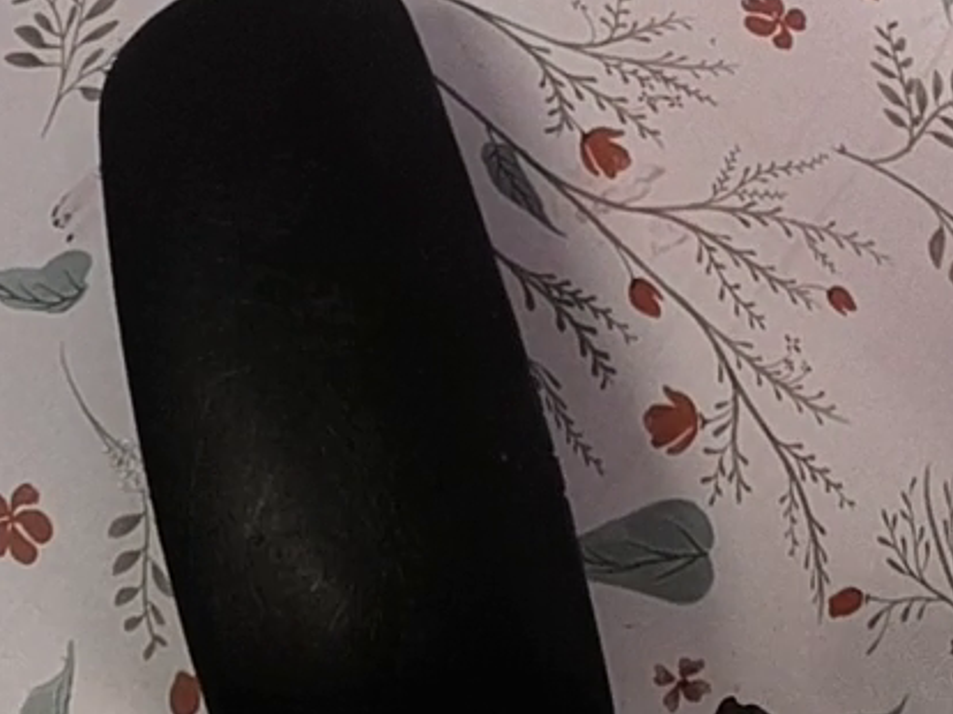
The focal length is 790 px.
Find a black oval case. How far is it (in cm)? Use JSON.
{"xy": [360, 510], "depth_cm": 10.5}
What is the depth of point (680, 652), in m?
0.13
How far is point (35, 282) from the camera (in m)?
0.15
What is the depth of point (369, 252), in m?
0.11
